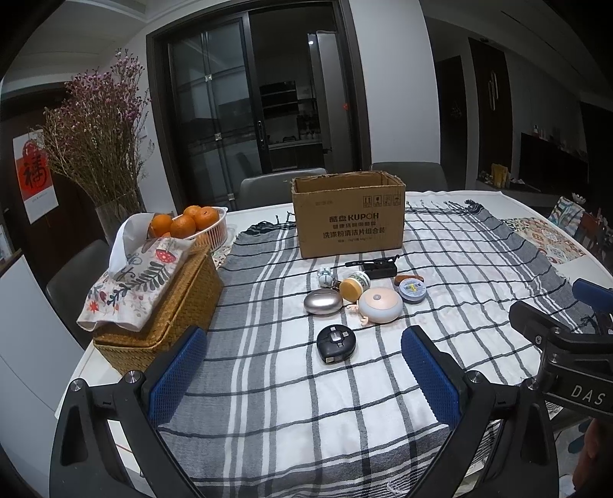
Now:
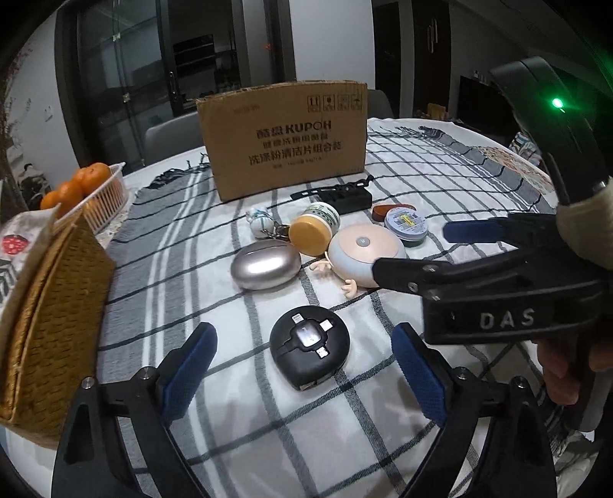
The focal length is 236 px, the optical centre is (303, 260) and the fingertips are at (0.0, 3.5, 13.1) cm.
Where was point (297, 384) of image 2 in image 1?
[325, 359]
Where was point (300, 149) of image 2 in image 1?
[357, 231]
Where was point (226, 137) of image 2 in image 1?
[309, 219]
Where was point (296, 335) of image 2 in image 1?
[330, 335]
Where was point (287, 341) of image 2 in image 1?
[324, 337]
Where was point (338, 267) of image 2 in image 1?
[360, 309]
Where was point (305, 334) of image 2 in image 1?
[334, 335]
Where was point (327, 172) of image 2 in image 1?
[374, 247]
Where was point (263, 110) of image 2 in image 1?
[334, 204]
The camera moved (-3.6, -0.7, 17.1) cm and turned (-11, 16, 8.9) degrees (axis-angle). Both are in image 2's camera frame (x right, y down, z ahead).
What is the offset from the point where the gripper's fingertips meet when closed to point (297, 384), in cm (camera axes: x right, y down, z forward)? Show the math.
Match in image 1: (325, 359)
Lens distortion: large, but it has little effect on this depth
Without the rotation = (325, 359) rotated by (11, -16, -8.9) degrees = (270, 310)
Disparity in y = 310 - 384 = -74 px
Pixels from centre = 310 - 260 = 50 px
Depth = (focal length × move down - pixels from centre × move ahead) / disparity = (236 × (-0.7) - 50 × 17.1) / (-74) = (-165.2 - 855) / (-74) = -1020.2 / (-74) = 13.8 cm
Right of the camera ≈ -0.4 cm
Down from the camera ≈ 8.0 cm
From the fingertips = (right, down, depth) - fingertips = (-0.4, 8.0, 13.8) - (0.0, 3.5, 13.1) = (-0.4, 4.5, 0.7) cm
If I closed now, would that point be between the fingertips? no
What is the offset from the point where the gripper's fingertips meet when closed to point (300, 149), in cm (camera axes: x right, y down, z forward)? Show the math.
Match in image 1: (357, 231)
Lens distortion: too large to triangulate
Depth ≈ 29.7 cm
Right of the camera ≈ -0.4 cm
Down from the camera ≈ -15.2 cm
From the fingertips = (right, down, depth) - fingertips = (-0.4, -15.2, 29.7) - (0.0, 3.5, 13.1) = (-0.4, -18.7, 16.6) cm
If I closed now, would that point be between the fingertips? no
